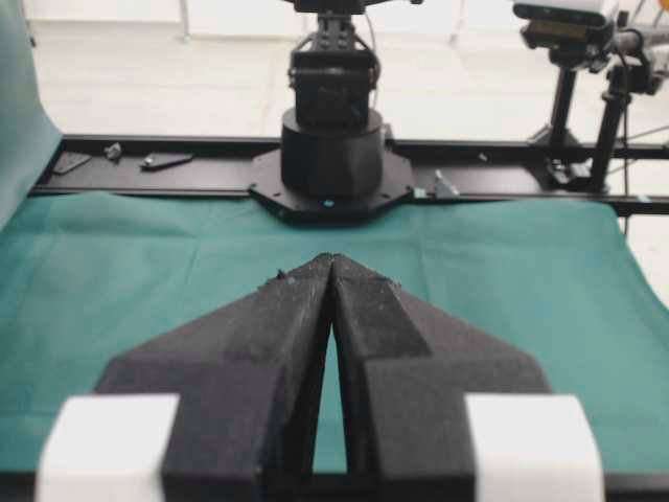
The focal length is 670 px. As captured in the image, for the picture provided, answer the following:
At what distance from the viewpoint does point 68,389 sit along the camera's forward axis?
0.464m

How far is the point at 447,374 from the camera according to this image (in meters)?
0.062

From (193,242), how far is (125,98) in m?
2.276

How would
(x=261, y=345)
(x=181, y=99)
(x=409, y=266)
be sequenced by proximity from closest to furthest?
(x=261, y=345) < (x=409, y=266) < (x=181, y=99)

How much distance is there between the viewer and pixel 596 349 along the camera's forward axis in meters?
0.530

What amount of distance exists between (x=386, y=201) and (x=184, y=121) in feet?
6.655

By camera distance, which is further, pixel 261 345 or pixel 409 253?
pixel 409 253

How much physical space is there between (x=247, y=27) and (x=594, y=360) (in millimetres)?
3143

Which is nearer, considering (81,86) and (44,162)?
(44,162)

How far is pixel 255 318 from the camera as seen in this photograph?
0.080m

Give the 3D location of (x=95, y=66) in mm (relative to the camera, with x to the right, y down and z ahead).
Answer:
(-1023, -813, 2993)

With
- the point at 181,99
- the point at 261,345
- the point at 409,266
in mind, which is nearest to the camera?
the point at 261,345

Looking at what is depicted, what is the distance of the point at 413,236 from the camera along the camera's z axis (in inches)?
25.64

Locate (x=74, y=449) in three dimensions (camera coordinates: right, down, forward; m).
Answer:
(-0.020, 0.016, 0.054)

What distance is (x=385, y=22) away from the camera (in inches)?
135.50

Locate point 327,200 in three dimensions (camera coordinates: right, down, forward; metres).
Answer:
(0.005, -0.047, 0.676)

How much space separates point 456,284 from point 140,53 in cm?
291.6

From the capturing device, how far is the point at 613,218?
0.696 metres

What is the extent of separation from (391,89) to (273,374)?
119.22 inches

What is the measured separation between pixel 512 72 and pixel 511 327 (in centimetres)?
295.8

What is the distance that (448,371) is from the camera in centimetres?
6.2

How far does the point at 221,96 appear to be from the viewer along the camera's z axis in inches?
109.15

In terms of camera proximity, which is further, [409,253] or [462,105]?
[462,105]
